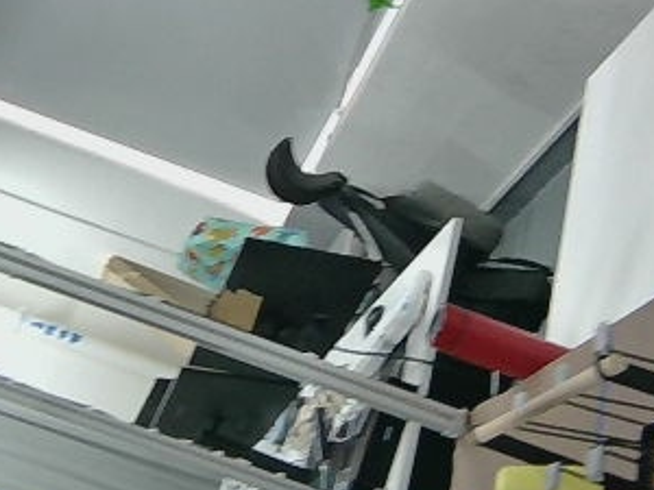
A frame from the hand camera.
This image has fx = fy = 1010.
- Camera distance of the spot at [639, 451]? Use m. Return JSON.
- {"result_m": 1.01}
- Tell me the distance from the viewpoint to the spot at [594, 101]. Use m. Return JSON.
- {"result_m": 1.78}
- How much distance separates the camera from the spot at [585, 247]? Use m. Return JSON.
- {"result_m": 1.58}
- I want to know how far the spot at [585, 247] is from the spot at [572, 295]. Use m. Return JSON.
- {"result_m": 0.08}
